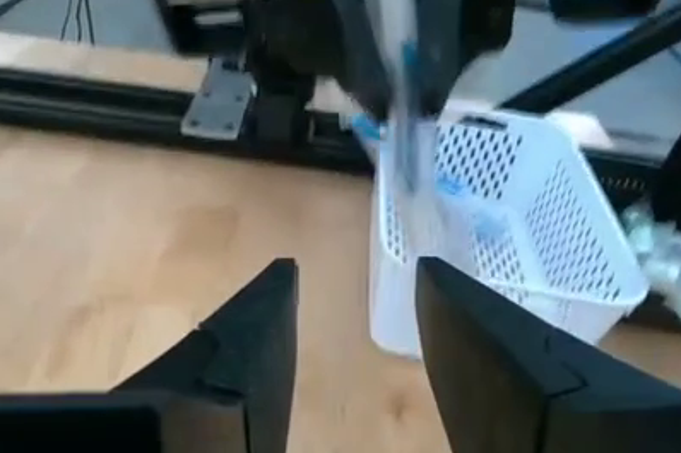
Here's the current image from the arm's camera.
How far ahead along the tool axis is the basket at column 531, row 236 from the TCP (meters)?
Along the tool axis, the basket at column 531, row 236 sits beyond the tool tip by 0.298 meters.

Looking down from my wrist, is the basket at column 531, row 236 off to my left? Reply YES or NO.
NO.

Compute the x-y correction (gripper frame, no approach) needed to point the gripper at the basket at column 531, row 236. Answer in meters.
To center the basket at column 531, row 236 on the tool axis, the gripper moves 0.169 meters to the right and 0.135 meters down.

